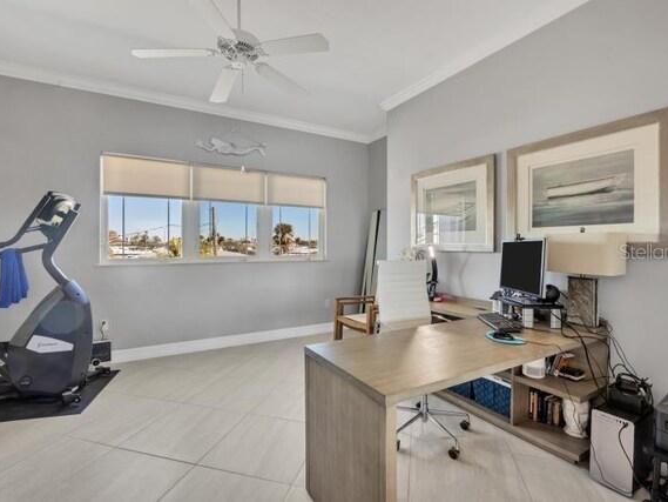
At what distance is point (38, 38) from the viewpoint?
271cm

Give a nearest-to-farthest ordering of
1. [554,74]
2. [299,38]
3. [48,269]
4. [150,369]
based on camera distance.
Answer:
[299,38] < [554,74] < [48,269] < [150,369]

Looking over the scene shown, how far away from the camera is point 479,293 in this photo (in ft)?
9.70

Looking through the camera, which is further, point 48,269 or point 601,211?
point 48,269

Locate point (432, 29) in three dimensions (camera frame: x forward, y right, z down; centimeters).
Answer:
(257, 79, -178)

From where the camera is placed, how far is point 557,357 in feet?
7.17

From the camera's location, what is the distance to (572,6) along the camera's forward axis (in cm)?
220

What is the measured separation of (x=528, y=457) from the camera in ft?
6.52

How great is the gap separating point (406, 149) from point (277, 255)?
223 cm

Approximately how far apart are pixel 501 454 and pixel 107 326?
12.6 ft

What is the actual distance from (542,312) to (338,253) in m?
3.03

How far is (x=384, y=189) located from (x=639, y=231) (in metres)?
3.24

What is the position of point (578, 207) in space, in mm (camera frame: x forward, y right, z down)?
(2243, 1712, -305)

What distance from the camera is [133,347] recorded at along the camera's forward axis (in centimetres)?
363

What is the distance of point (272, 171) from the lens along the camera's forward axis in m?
4.42

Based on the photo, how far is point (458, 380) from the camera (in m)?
1.32

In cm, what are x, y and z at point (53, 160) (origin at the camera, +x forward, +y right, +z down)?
(331, -290, -93)

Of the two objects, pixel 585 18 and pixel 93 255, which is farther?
pixel 93 255

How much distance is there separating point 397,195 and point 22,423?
3948 millimetres

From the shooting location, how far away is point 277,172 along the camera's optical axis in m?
4.46

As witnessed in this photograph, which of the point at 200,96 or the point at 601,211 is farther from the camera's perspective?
the point at 200,96

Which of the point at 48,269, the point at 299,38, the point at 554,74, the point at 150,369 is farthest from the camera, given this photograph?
the point at 150,369

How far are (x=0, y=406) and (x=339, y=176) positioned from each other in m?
4.37
